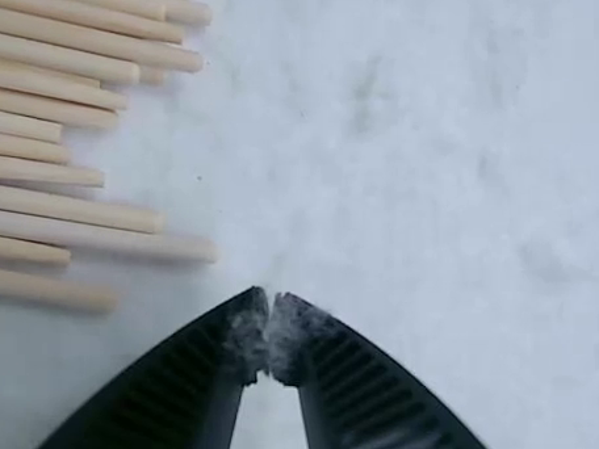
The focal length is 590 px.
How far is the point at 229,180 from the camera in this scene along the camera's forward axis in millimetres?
162

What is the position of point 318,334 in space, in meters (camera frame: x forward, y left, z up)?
(0.119, -0.004, -0.022)

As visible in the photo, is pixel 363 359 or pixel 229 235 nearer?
pixel 363 359

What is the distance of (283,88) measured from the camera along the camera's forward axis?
0.561ft

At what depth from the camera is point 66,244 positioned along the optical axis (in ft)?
0.48

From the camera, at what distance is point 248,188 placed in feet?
0.53

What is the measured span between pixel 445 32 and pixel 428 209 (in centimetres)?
5.9

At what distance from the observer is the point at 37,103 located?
5.92 inches

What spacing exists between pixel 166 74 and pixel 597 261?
14.2 cm

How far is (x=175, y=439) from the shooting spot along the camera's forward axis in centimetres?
9.2

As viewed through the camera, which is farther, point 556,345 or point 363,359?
point 556,345

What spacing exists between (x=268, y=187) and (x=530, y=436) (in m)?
0.10

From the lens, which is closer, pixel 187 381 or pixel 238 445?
pixel 187 381

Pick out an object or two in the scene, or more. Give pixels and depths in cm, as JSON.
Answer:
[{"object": "chopsticks", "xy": [9, 110], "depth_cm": 14.9}]

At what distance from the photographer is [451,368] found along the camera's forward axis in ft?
0.55

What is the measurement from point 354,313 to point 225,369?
0.195 ft

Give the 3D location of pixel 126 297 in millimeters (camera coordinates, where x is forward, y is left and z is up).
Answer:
(149, 43, -18)

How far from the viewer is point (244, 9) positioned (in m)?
0.17
